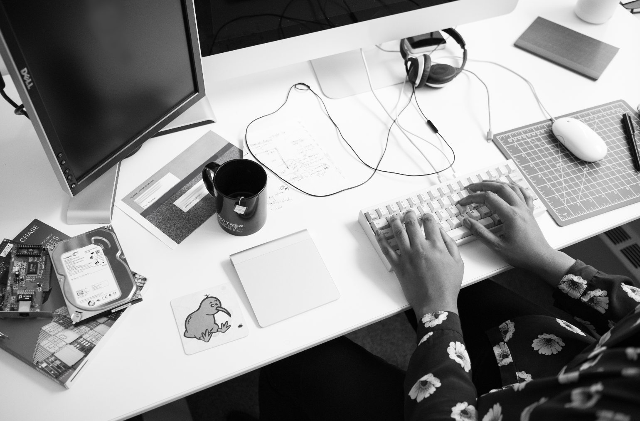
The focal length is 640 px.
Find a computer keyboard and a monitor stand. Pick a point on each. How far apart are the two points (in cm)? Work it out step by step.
Computer keyboard: pixel (445, 207), depth ≈ 107.1 cm
Monitor stand: pixel (107, 182), depth ≈ 105.0 cm
Difference in the image plane ≈ 55.9 cm
Depth difference = 107.1 - 105.0 = 2.1 cm
Total distance = √(difference in the image plane² + depth difference²) = √(55.9² + 2.1²) = 55.9 cm
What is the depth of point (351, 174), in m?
1.126
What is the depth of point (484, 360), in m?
1.090
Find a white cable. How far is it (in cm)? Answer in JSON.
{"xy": [392, 119], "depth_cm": 120.7}
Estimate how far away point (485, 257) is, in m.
1.050
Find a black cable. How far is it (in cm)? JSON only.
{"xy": [346, 141], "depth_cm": 117.0}
